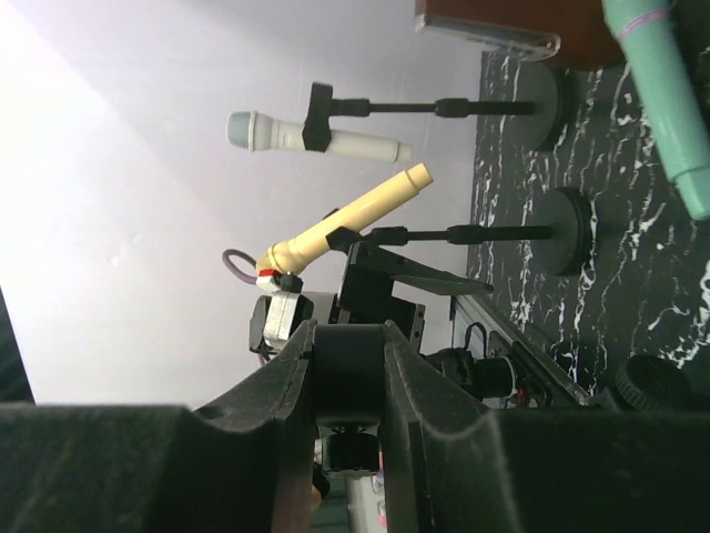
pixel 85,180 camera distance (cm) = 82.1
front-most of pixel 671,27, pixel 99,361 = pixel 671,27
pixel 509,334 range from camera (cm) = 70.9
